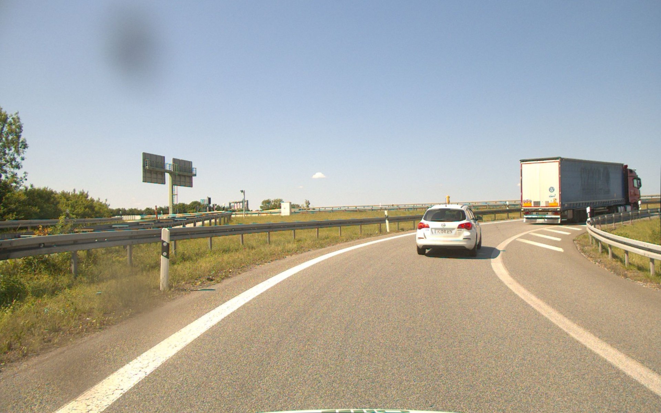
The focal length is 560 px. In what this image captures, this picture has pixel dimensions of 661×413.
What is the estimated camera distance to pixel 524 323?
24.9 feet

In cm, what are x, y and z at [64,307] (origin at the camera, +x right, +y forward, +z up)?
(-375, 770, -138)

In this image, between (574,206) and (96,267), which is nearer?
(96,267)

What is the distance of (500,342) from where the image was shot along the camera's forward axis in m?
6.54

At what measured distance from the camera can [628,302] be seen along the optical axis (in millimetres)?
9429

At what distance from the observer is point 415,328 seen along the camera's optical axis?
714 centimetres

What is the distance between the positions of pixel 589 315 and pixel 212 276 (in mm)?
6962

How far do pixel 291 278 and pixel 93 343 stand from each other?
5.73 metres

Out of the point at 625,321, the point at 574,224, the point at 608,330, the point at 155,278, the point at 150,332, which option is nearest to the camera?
the point at 150,332

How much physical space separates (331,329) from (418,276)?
218 inches

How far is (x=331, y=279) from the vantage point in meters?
11.4

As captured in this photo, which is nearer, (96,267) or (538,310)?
(538,310)

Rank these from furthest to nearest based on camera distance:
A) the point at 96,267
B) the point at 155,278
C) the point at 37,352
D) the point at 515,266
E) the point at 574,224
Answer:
the point at 574,224, the point at 515,266, the point at 96,267, the point at 155,278, the point at 37,352

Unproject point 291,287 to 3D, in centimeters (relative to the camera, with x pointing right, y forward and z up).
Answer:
(-83, 1036, -149)

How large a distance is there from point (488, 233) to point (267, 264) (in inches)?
627

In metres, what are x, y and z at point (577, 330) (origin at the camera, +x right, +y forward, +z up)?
(3.13, 7.19, -1.57)

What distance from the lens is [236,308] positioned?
824 centimetres

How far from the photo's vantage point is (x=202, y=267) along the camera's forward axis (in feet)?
41.3

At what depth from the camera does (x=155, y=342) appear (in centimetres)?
610

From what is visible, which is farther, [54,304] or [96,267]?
[96,267]

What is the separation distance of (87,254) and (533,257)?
40.4ft

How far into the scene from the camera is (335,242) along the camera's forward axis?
21.3m

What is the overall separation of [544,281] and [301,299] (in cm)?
571
